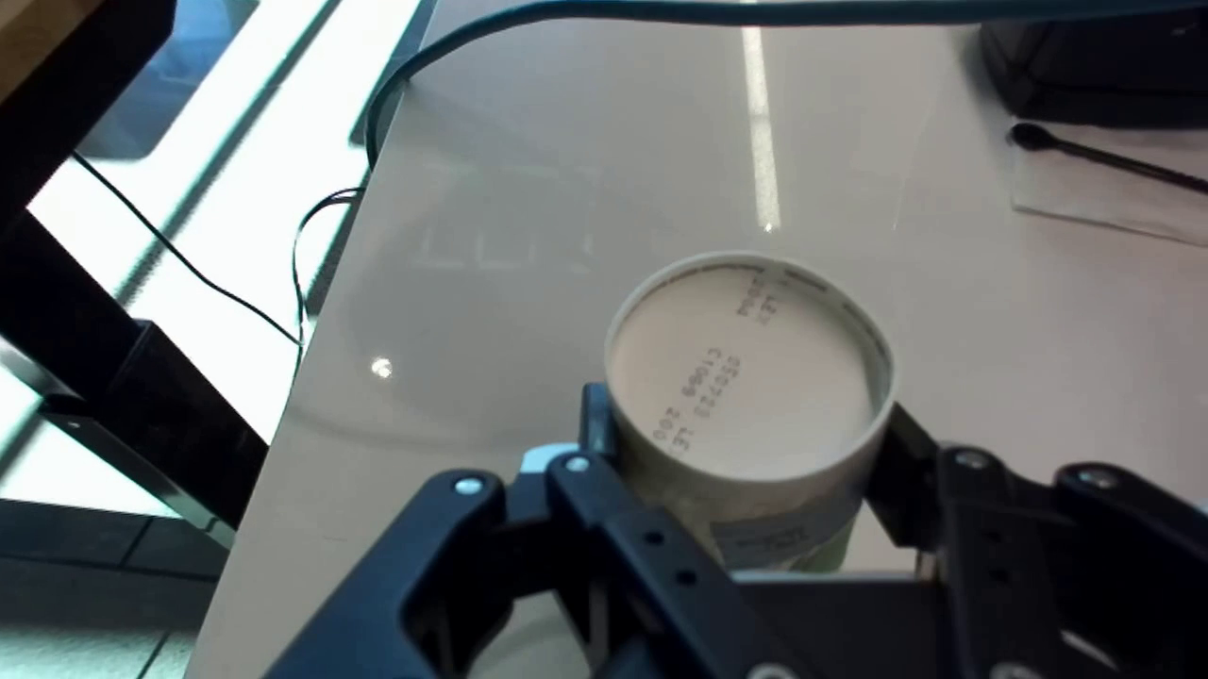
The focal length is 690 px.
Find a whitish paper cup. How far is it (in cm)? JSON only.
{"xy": [746, 377], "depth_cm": 14.7}
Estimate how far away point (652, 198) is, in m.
0.36
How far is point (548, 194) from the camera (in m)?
0.37
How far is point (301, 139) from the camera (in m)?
1.69
